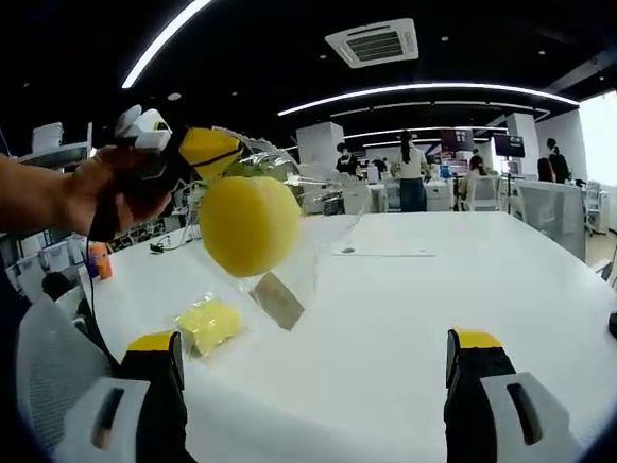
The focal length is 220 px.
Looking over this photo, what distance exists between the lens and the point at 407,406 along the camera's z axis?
15.4 centimetres

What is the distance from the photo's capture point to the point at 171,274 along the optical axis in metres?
0.634

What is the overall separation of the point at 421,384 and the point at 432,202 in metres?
3.080

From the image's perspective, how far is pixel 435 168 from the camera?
15.093 ft

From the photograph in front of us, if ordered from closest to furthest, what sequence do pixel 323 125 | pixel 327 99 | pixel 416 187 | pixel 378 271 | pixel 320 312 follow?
pixel 320 312, pixel 378 271, pixel 416 187, pixel 327 99, pixel 323 125

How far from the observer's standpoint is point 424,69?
2.561 meters

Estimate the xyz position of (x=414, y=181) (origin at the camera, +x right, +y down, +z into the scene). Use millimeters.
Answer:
(1321, -637, 2526)

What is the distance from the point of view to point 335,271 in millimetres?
518

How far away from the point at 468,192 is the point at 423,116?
413.9cm

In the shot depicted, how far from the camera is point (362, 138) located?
5.956 m

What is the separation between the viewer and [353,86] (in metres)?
3.365

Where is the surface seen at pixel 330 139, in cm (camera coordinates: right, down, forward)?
(57.0, -240.4, 548.7)

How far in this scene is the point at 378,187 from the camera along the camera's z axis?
3.298 m

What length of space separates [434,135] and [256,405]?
6972mm

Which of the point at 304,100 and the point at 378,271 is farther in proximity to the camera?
the point at 304,100

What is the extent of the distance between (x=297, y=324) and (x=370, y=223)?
68.2 centimetres

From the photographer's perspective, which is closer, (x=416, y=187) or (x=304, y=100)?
(x=416, y=187)

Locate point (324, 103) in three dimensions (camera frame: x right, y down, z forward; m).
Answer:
(0.316, -2.689, 4.144)

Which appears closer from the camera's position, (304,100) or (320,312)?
(320,312)

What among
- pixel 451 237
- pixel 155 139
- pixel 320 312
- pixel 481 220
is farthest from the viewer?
pixel 481 220

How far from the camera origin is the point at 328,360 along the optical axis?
24.6 cm

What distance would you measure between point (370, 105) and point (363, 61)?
8.789 feet

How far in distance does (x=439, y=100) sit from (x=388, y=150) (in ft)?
7.299
